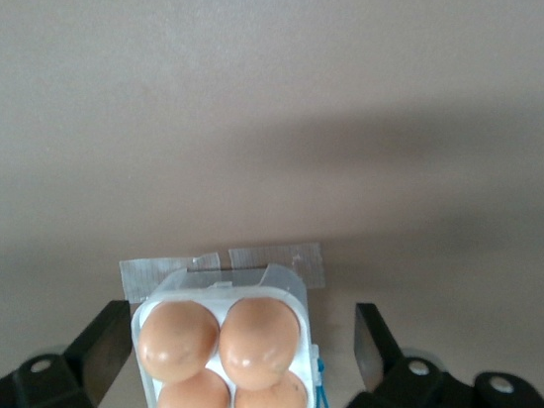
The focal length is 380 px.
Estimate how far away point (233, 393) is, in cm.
20.5
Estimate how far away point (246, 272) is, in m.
0.235
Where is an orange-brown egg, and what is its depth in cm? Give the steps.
Pixel: (204, 390)
Edge pixels: (162, 388), (226, 388)
Span in pixels = 226 - 162 = 64 px
Physical span ≈ 3.3 cm
Depth = focal length * physical span / span in pixels = 380 * 3.3 / 64 = 19.6 cm
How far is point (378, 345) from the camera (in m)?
0.117
